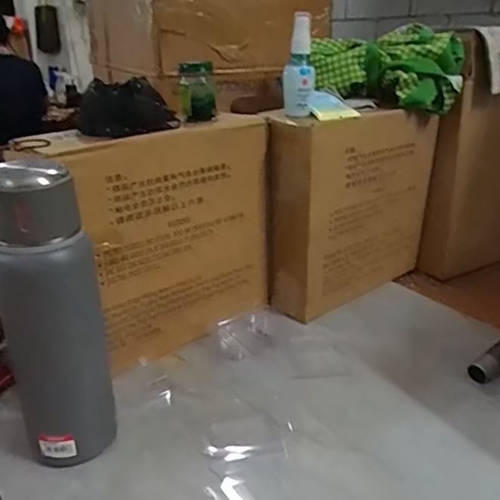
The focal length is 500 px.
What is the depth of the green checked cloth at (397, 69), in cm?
70.6
